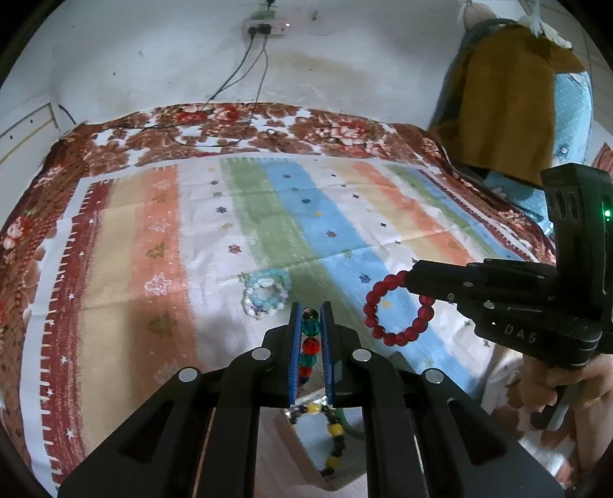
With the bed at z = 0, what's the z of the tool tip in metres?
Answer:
0.165 m.
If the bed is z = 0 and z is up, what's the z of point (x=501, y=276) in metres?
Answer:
0.208 m.
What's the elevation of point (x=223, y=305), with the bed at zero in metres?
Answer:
0.000 m.
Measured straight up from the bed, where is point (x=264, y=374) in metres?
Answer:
0.196 m.
